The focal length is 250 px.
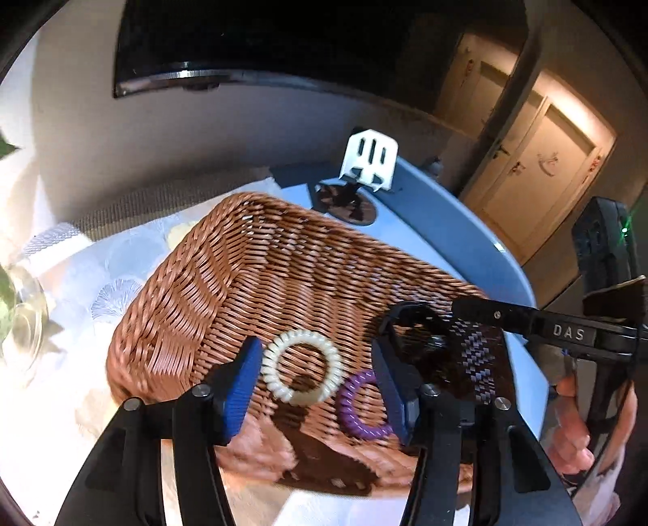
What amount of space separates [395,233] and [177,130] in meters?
0.321

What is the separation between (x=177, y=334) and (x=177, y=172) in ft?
0.684

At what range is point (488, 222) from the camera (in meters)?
2.800

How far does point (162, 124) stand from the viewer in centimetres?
18.7

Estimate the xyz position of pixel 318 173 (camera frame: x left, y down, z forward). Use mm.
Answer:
(2, -173, 397)

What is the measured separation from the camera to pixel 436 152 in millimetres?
732

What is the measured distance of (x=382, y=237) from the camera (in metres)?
0.337

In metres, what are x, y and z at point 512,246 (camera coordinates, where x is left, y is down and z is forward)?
(-2.625, -0.407, 2.641)

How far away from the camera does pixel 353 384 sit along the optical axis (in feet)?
0.526

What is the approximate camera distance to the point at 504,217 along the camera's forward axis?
8.900 feet

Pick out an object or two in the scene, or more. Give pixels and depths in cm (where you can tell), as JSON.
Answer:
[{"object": "white cloth", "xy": [101, 283]}, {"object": "wicker basket", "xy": [227, 291], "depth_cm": 19.4}]

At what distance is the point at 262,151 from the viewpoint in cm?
31.6

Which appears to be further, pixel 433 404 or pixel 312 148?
pixel 312 148

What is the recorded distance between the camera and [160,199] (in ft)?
0.741

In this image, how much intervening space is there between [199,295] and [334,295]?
0.120 metres

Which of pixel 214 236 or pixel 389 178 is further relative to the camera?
pixel 389 178

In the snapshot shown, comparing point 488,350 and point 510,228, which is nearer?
point 488,350

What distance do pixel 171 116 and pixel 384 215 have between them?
1.073 feet
